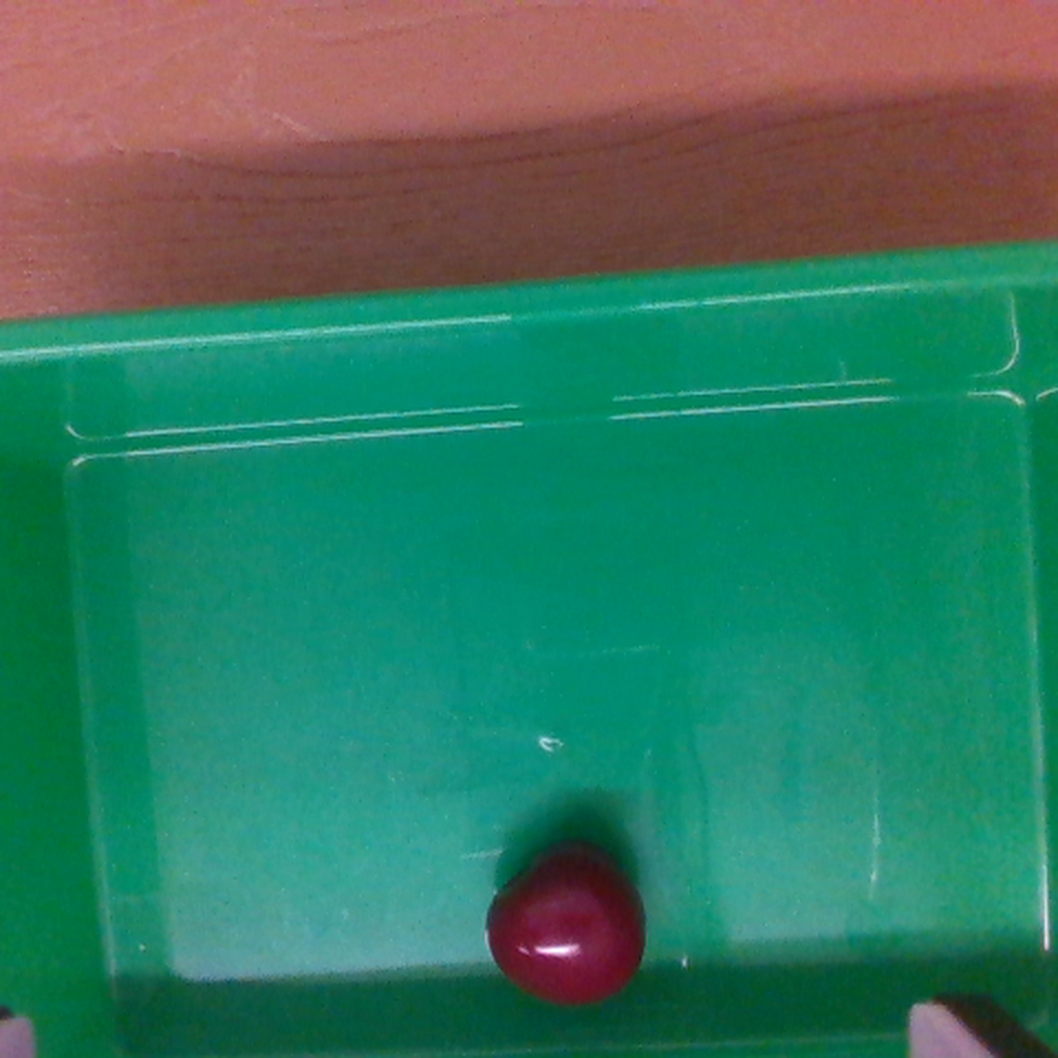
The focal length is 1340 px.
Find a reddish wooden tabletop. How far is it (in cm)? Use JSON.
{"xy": [428, 131], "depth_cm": 47.2}
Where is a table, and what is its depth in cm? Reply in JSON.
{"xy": [210, 155], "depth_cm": 47.8}
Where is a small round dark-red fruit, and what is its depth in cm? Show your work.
Pixel: (567, 926)
Edges: (515, 984), (629, 870)
Span in pixels = sqrt((629 - 515)^2 + (984 - 870)^2) = 161 px
Real span: about 5.4 cm
Depth = focal length * real span / span in pixels = 1340 * 5.4 / 161 = 44.9 cm
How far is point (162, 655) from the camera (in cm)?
49.3
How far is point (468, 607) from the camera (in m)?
0.48
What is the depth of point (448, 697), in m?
0.49
